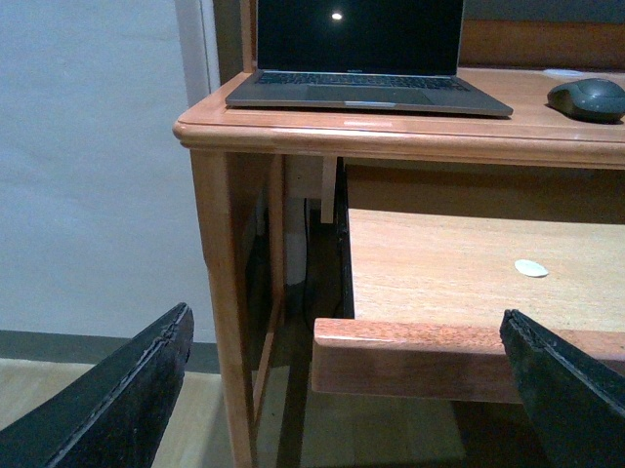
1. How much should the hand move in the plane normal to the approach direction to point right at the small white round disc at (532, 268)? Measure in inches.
You'd move 7 inches to the right and 4 inches down.
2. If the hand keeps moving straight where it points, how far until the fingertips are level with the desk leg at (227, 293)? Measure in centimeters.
Roughly 29 centimeters.
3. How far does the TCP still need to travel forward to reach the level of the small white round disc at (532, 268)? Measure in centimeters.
Roughly 18 centimeters.
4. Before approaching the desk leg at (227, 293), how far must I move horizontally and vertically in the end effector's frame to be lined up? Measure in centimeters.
The alignment correction needed for the desk leg at (227, 293) in the tool frame is 11 centimeters to the left and 22 centimeters down.
